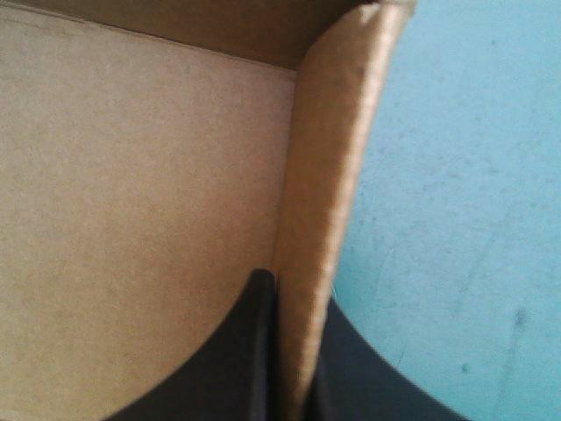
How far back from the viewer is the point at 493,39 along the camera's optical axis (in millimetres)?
230

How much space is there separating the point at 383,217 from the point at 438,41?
0.320 feet

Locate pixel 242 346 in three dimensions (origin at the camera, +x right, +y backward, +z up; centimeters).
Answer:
(-0.7, -8.1, -2.9)

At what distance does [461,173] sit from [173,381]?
0.644ft

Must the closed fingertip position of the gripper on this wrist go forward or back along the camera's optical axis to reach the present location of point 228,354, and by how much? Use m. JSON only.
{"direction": "back", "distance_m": 0.044}

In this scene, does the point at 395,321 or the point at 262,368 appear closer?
the point at 262,368

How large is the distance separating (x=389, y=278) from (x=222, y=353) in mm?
160

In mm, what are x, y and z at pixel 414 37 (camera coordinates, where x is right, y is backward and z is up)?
(71, -232, 81)

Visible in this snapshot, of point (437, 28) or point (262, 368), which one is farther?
point (437, 28)

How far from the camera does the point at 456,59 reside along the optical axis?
0.23 meters

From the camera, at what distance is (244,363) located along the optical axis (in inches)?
2.97

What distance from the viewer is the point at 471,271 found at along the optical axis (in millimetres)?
222

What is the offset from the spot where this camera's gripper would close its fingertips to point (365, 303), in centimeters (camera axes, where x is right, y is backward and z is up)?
(4.2, -10.0, -2.6)

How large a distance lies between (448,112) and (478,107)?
0.01 metres

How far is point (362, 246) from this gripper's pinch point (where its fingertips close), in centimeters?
11.1

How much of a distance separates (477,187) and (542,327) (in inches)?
3.00

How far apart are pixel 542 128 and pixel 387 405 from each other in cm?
21.2

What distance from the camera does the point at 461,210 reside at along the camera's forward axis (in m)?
0.22

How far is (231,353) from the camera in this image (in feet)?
0.26

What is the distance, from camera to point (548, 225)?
0.22 m

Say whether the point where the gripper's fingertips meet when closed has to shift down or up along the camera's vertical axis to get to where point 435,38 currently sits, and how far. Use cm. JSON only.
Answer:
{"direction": "up", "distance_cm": 11.3}

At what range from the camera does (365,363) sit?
7.6 cm

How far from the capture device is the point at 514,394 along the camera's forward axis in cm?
21.6

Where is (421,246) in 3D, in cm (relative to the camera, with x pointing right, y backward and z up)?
(7.3, -22.4, -2.9)
